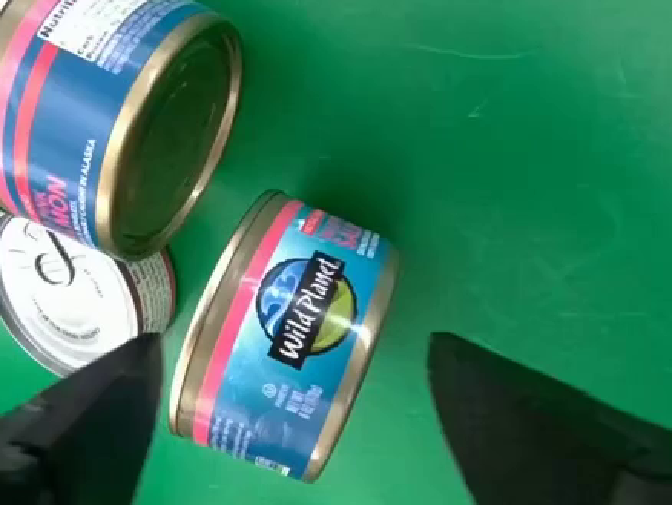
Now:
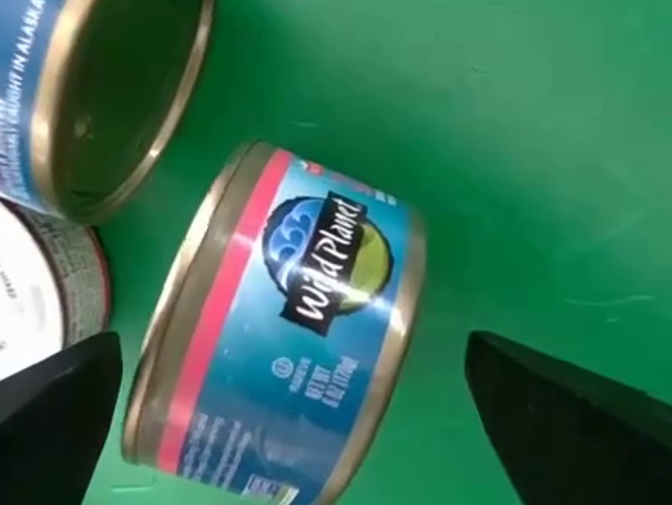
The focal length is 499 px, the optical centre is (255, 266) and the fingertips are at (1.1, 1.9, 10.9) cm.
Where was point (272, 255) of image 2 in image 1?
[263, 310]
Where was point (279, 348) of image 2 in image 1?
[267, 377]
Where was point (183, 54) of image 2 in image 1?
[216, 122]
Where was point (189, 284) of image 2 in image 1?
[209, 320]
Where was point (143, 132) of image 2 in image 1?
[187, 178]
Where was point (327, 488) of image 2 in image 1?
[309, 469]
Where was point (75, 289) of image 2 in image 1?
[146, 291]
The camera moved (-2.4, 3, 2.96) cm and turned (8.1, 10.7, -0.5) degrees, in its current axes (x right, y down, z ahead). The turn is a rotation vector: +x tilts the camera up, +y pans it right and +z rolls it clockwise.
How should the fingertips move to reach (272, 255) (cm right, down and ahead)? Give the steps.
In image 1: (263, 310)
Lens distortion: small
Corrected for the turn = (263, 310) rotated by (-8.1, -10.7, 0.5) degrees = (167, 384)
Disparity in y = 384 − 255 = 129 px
Pixels from centre = 384 − 266 = 118 px
Depth = (focal length × move down − pixels from centre × move ahead) / disparity = (499 × 3 − 118 × 2.96) / 129 = (1497 − 349.28) / 129 = 1147.72 / 129 = 8.9 cm
Right of the camera = (x − centre x) × depth / focal length = (272 − 255) × 8.9 / 499 = 0.3 cm
Down from the camera = (y − centre y) × depth / focal length = (255 − 266) × 8.9 / 499 = -0.2 cm
Offset = (right, down, depth) − fingertips = (0.3, -0.2, 8.9) − (1.1, 1.9, 10.9) = (-0.8, -2.1, -2.0) cm
Between the fingers? no
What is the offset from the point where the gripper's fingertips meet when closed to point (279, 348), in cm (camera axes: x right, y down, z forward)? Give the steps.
In image 1: (267, 377)
Lens distortion: small
Corrected for the turn = (267, 377) rotated by (-8.1, -10.7, 0.5) degrees = (170, 456)
Disparity in x = 170 − 279 = -109 px
Pixels from centre = 170 − 255 = -85 px
Depth = (focal length × move right − pixels from centre × move ahead) / disparity = (499 × (-2.4) − (-85) × 2.96) / (-109) = (-1197.6 − (-251.6)) / (-109) = -946 / (-109) = 8.7 cm
Right of the camera = (x − centre x) × depth / focal length = (279 − 255) × 8.7 / 499 = 0.4 cm
Down from the camera = (y − centre y) × depth / focal length = (348 − 266) × 8.7 / 499 = 1.4 cm
Offset = (right, down, depth) − fingertips = (0.4, 1.4, 8.7) − (1.1, 1.9, 10.9) = (-0.7, -0.5, -2.2) cm
Between the fingers? maybe
